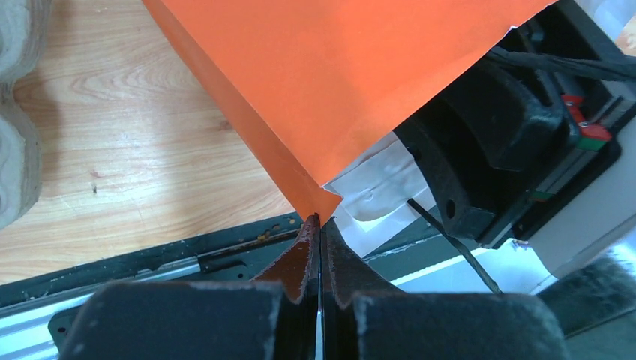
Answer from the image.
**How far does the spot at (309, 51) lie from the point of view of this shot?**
4.8in

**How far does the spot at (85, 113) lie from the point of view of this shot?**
11.3in

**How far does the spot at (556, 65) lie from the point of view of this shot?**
4.0in

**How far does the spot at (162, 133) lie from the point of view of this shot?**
12.5in

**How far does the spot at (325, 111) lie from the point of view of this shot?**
4.7in

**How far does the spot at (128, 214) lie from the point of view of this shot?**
12.9in

